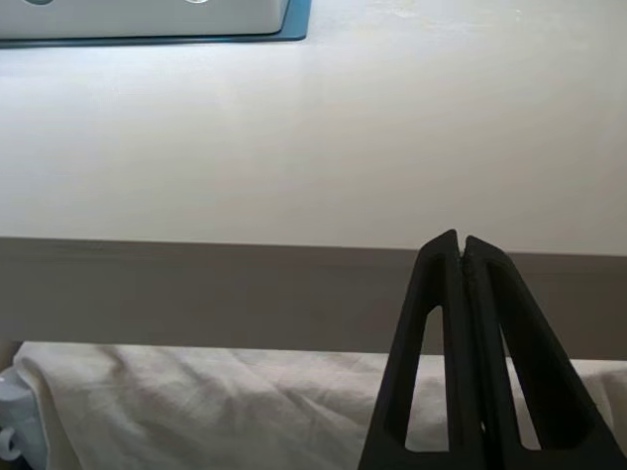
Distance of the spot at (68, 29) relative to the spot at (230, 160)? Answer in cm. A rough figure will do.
About 27 cm
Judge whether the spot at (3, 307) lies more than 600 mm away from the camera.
Nope
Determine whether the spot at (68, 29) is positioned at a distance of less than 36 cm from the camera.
Nope
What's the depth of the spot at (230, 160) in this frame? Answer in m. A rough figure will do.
About 0.46 m
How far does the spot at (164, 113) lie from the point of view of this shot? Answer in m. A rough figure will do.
About 0.52 m
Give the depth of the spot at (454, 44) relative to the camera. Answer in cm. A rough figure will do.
About 59 cm
